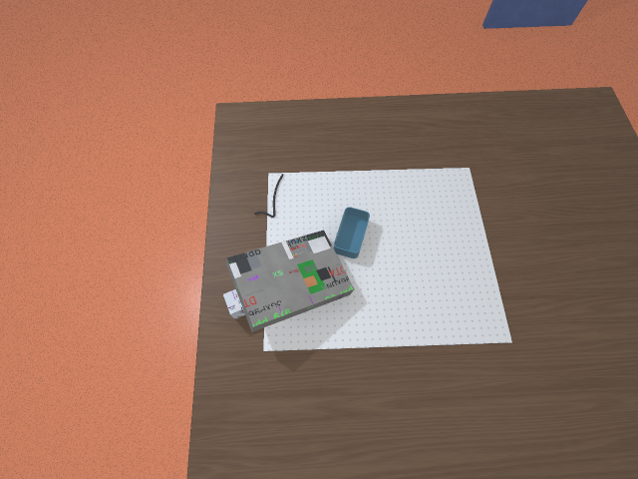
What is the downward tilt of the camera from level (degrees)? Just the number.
65
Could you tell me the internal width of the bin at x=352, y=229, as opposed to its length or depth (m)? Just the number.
0.053
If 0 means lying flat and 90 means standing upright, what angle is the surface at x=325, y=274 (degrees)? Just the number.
14
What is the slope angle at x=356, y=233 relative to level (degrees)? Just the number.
0
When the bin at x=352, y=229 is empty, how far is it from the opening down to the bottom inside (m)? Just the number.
0.031
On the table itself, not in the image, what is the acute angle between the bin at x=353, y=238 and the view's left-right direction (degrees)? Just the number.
73
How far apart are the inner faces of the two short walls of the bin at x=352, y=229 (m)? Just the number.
0.099
